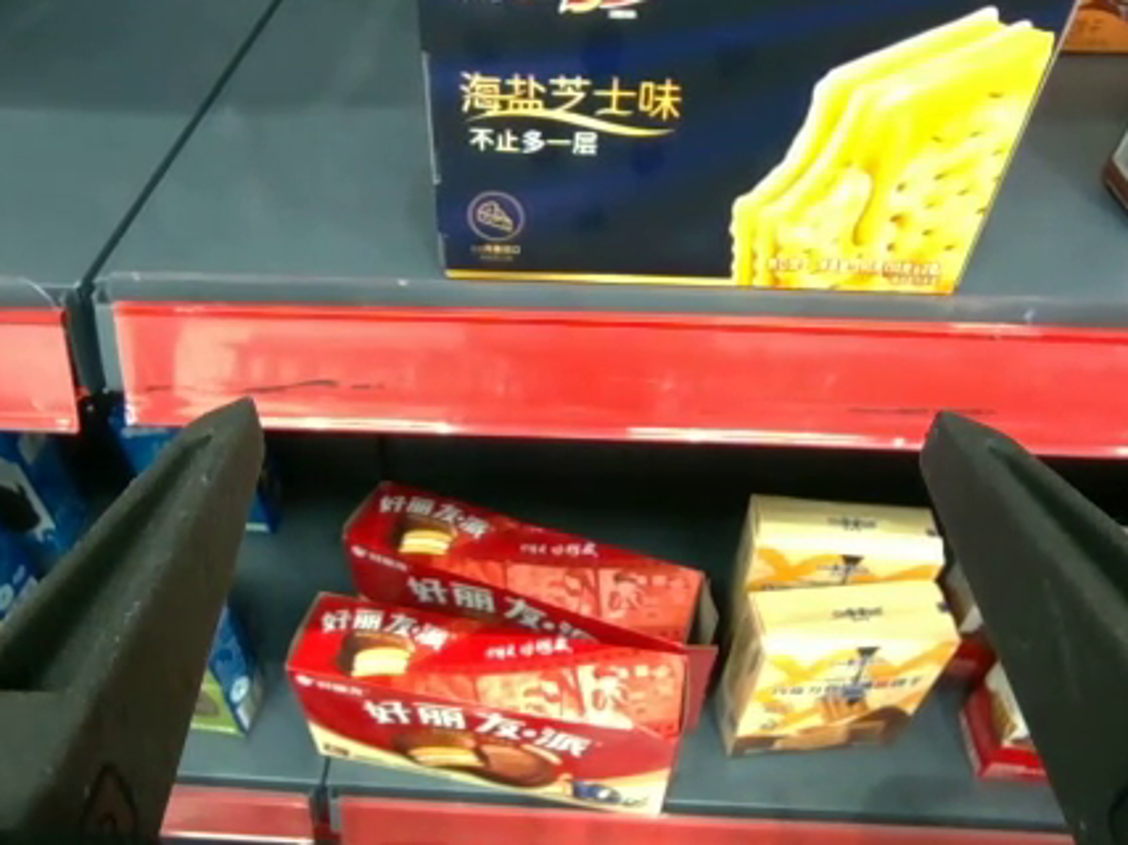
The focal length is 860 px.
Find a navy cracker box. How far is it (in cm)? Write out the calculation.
Pixel: (704, 133)
Edge pixels: (434, 138), (1018, 138)
Size in the image = 1018 - 434 = 584 px
Real size: about 15.8 cm
Distance from the camera = focal length * real size / size in the image = 860 * 15.8 / 584 = 23.3 cm
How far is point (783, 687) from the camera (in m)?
0.527
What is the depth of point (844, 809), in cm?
55.5
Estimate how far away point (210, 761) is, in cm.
59.2
